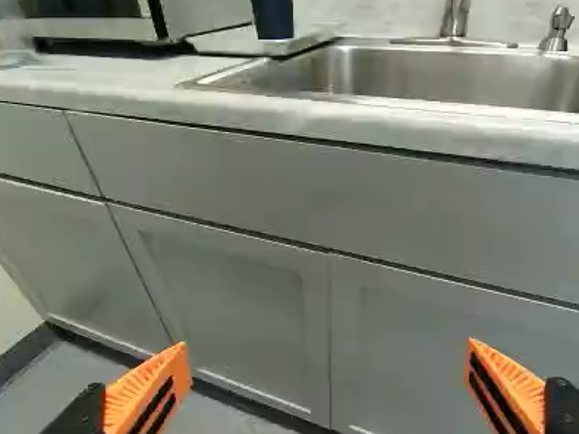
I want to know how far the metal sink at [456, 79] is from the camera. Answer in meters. 0.751m
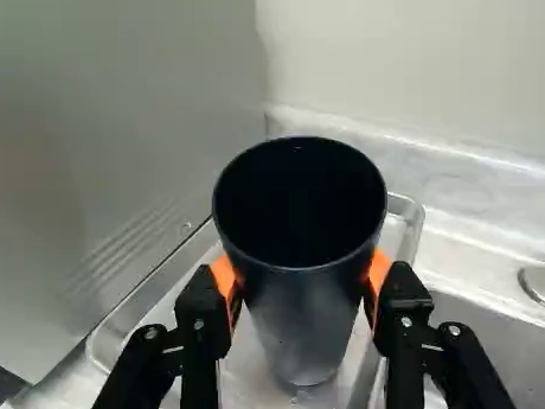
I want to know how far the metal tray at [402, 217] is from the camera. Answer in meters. 0.360m
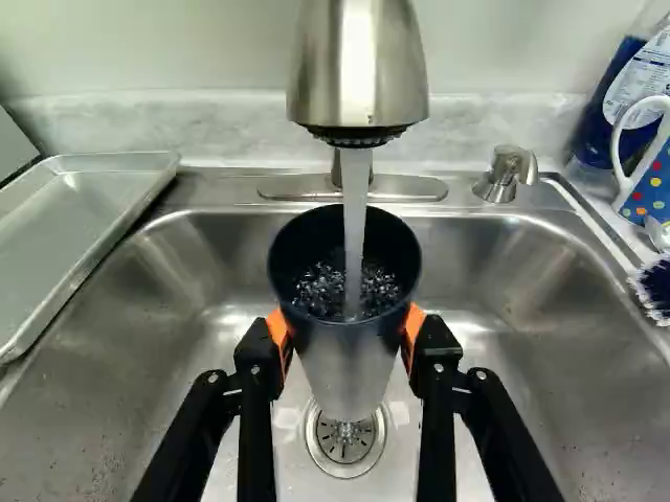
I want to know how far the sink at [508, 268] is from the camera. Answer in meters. 0.340m
